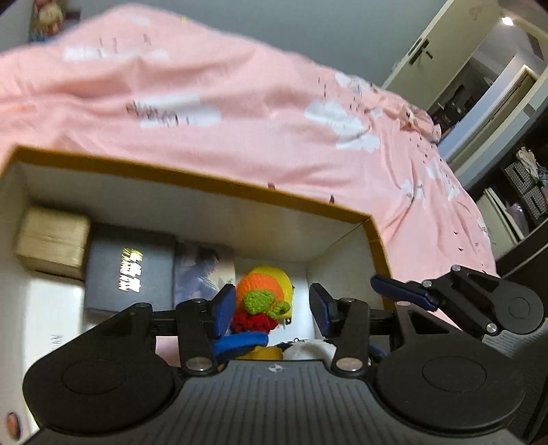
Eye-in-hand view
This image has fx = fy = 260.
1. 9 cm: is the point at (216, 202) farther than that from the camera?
yes
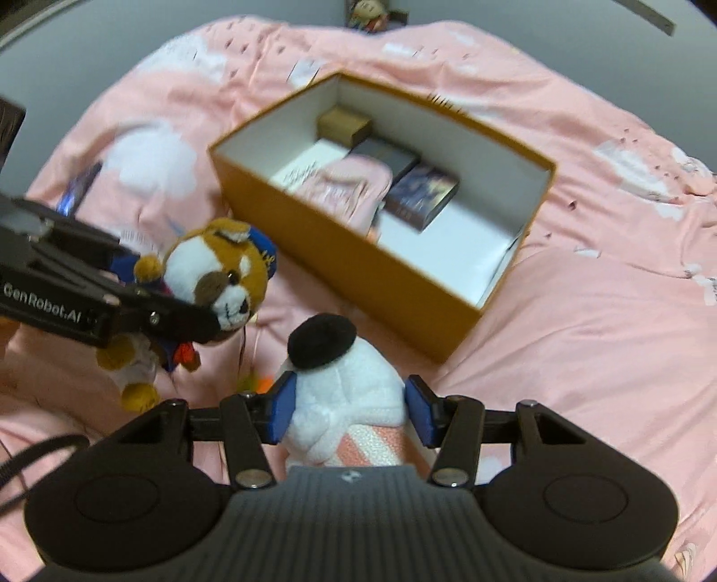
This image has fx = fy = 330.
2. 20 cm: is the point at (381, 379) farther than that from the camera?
no
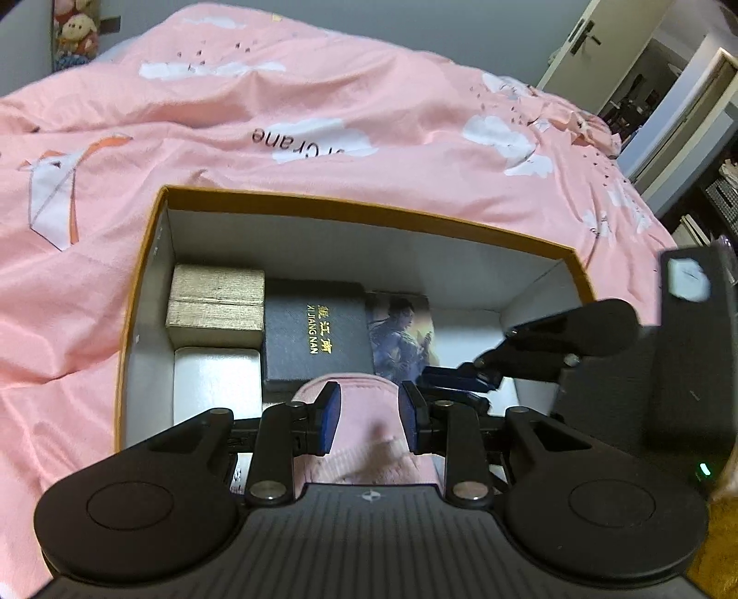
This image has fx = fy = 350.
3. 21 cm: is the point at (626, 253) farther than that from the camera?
yes
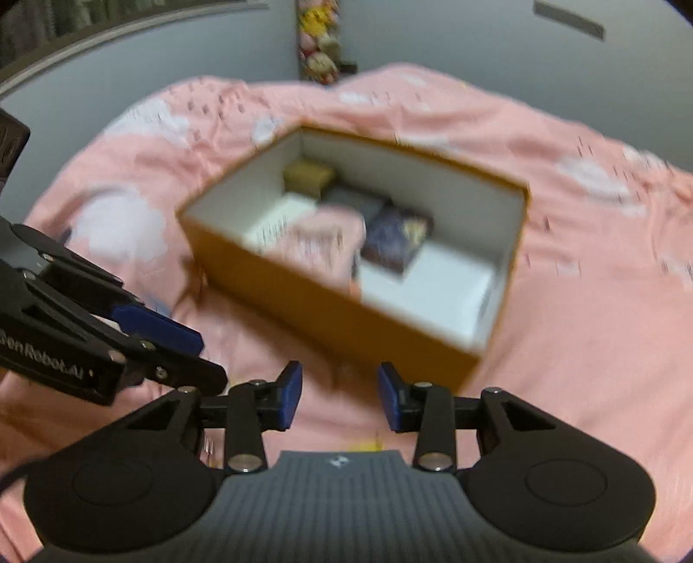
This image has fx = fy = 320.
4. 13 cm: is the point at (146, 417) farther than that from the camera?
no
